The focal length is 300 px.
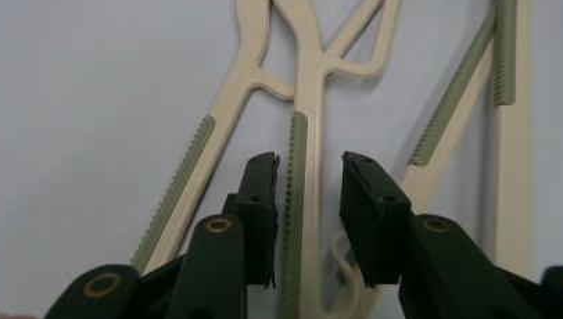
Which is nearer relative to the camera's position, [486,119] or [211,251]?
[211,251]

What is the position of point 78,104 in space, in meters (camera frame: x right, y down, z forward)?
(-0.083, -0.022, 0.122)

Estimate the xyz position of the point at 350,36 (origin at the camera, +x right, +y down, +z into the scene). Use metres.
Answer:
(0.031, -0.055, 0.135)

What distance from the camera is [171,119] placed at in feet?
0.395

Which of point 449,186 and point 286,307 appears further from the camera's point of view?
point 449,186

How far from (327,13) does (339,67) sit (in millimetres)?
46

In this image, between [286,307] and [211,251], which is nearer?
[211,251]

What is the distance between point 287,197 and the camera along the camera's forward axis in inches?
3.63

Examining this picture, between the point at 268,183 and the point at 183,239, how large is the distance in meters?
0.047

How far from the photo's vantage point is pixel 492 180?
11.4cm

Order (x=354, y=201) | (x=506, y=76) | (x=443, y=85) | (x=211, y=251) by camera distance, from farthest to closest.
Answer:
(x=443, y=85) → (x=506, y=76) → (x=354, y=201) → (x=211, y=251)

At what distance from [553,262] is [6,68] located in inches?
8.55

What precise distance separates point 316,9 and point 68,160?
4.91 inches

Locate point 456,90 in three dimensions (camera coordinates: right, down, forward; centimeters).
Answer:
(7.2, -2.8, 12.3)

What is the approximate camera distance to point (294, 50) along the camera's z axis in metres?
0.133

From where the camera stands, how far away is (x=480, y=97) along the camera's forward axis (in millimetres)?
123

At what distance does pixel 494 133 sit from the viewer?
0.117 metres

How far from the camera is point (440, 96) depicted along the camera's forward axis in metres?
0.127

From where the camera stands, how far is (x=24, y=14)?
0.136m

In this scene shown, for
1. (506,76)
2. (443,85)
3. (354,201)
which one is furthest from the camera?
(443,85)

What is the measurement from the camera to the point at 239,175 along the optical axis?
4.45 inches

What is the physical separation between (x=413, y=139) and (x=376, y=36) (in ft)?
0.167

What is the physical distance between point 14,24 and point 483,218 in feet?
0.690
